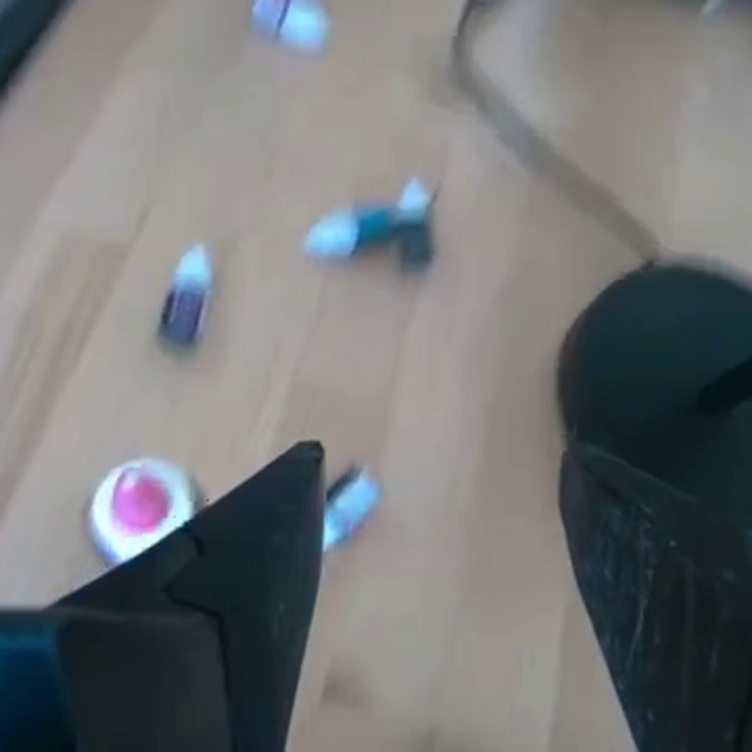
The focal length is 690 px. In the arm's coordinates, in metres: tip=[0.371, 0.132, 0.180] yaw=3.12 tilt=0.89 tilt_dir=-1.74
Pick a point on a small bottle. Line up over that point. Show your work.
Small bottle: pixel (193, 278)
Where the gripper would land: (317, 651)
Gap right in the image: about -0.066 m
Gap up in the image: about 0.152 m
Image right, in the arm's axes = (cos(yaw), sin(yaw)) = (cos(3.12), sin(3.12)) = (-1.000, 0.022)
Image up, in the arm's axes = (-sin(yaw), cos(yaw)) = (-0.022, -1.000)
Move = gap right * image right + gap up * image up = -0.066 * (-1.000, 0.022) + 0.152 * (-0.022, -1.000) = (0.063, -0.153) m
Target = tip + move = (0.371, 0.132) + (0.063, -0.153) = (0.434, -0.021) m
Distance to move = sqrt(0.063^2 + (-0.153)^2) = 0.165 m
Lined up before moving (within 0.02 m)? 0.165 >= 0.02, so no
